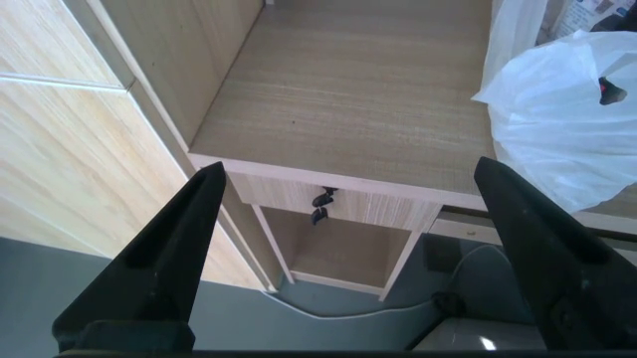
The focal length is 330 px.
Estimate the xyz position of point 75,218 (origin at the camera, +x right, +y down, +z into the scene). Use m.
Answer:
(-0.471, 0.067, 0.625)

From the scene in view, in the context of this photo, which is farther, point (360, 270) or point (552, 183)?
point (360, 270)

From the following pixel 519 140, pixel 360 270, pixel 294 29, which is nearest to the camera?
pixel 519 140

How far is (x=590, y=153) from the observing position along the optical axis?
297 mm

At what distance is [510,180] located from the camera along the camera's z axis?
0.109m

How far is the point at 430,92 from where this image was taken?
1.404ft

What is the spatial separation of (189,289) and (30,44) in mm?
297

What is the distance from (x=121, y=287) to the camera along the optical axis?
2.94 inches

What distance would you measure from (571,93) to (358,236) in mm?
713

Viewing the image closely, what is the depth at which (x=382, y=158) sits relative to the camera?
376 millimetres

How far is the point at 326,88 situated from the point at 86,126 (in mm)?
286

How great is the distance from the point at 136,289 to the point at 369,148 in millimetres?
332

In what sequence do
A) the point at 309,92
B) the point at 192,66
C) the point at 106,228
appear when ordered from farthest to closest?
the point at 106,228 → the point at 309,92 → the point at 192,66

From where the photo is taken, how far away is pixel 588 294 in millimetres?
74

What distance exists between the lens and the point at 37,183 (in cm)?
50.7

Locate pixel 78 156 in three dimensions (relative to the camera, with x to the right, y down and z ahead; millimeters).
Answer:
(-307, -35, 412)

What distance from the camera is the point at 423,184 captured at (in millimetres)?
358

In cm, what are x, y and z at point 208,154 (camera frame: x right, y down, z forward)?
(-13.0, -3.5, 38.5)

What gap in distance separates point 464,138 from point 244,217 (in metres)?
0.390

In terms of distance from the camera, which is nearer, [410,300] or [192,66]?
[192,66]

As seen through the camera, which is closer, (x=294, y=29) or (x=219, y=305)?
(x=294, y=29)

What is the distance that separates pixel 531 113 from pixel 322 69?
0.268 metres

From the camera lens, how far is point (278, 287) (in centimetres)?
97.8
